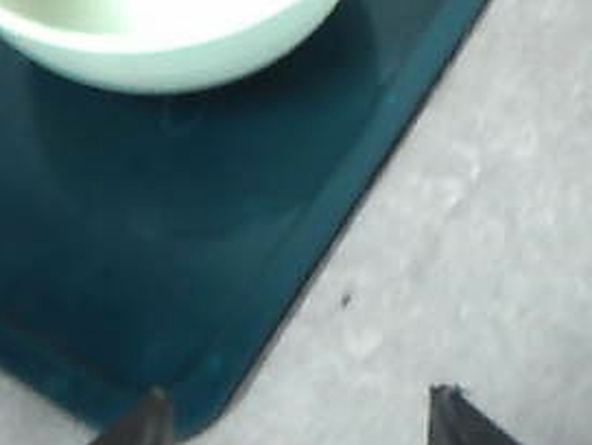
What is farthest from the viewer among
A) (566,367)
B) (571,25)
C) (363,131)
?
(571,25)

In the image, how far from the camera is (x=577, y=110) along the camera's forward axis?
1.002 ft

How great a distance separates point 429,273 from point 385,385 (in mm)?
35

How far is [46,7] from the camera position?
0.999ft

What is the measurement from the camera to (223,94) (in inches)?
12.29

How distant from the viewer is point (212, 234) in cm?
29.0

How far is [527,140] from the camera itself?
0.990 feet

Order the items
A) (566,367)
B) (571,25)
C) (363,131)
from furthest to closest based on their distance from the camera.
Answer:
(571,25), (363,131), (566,367)

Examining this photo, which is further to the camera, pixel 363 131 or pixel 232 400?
pixel 363 131

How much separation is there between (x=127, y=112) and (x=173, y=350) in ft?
0.268

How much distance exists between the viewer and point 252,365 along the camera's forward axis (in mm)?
272

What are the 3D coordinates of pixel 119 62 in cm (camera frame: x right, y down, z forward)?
(-4.6, -4.1, 25.3)

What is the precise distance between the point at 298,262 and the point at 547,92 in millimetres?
98

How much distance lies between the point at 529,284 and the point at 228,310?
0.281 ft

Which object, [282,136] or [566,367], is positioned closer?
[566,367]

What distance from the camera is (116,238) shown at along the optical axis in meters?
0.291

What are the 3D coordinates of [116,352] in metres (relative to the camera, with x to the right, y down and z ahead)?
(-0.050, 0.036, 0.275)

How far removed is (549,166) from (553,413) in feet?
0.247

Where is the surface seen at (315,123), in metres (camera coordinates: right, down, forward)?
(0.006, -0.031, 0.305)

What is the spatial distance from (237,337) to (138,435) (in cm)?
16.2

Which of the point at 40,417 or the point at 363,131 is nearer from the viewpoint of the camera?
the point at 40,417

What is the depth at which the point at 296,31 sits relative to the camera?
269 mm

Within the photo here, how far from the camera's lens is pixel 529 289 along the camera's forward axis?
0.280m
